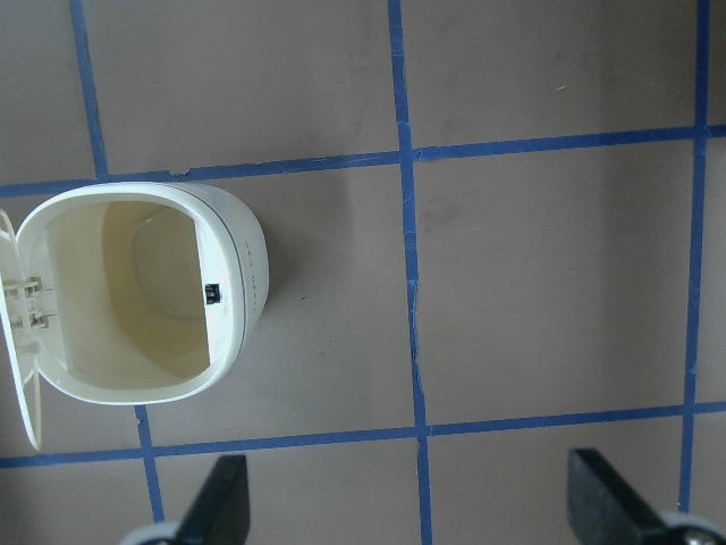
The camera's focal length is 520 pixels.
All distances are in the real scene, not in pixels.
What is the direct line distance between the spot at pixel (630, 310) and the spot at pixel (389, 50)?

29.4 cm.

Which of these two is further from the camera: the spot at pixel (204, 478), the spot at pixel (178, 27)?

The spot at pixel (204, 478).

how far between the spot at pixel (178, 27) and the spot at pixel (73, 445)

36.8 cm.

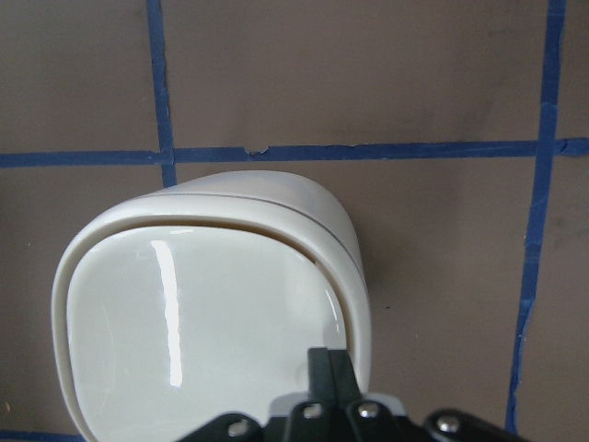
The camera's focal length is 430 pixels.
What is the direct line distance between the spot at pixel (373, 59) and the spot at pixel (339, 248)?

15.2 cm.

Which of these two is further from the camera: the spot at pixel (339, 248), the spot at pixel (3, 318)?

The spot at pixel (3, 318).

how far between the spot at pixel (309, 352) and the spot at pixel (290, 242)

4.1 cm.

